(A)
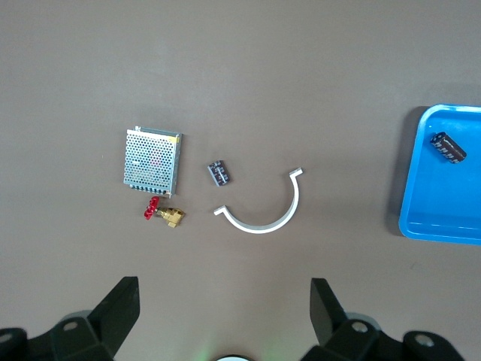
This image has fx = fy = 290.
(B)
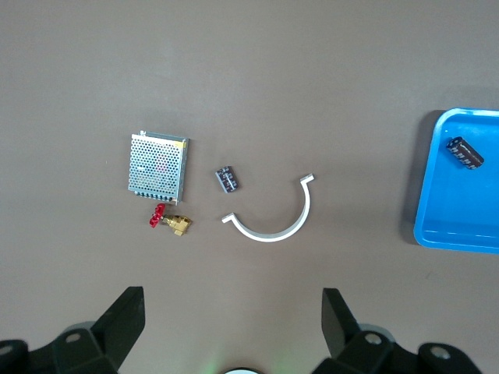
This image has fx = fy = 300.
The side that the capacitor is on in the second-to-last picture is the right.
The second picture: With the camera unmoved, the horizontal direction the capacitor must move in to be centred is left.
